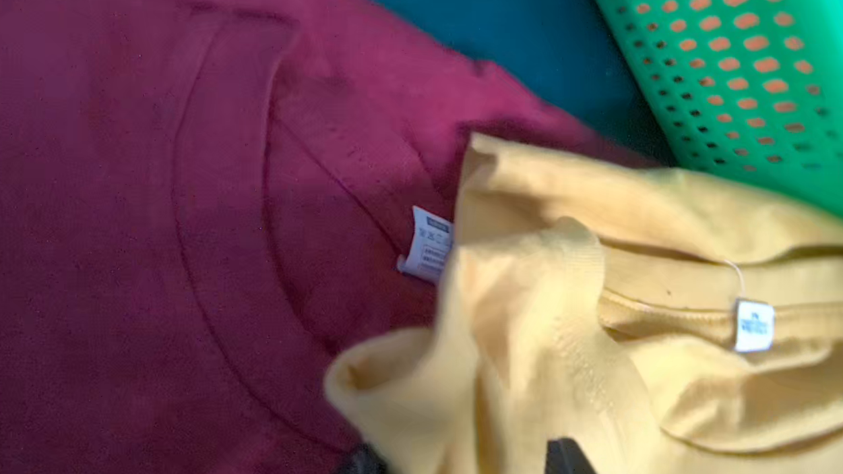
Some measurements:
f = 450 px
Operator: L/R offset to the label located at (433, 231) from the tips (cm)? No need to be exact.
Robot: left: 1 centimetre
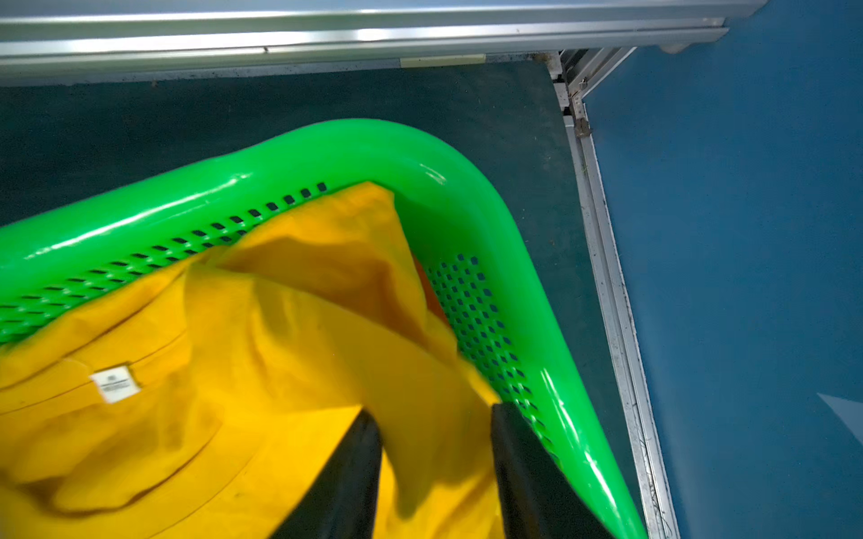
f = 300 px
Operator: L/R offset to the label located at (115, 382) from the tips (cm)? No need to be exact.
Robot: left: 16 centimetres
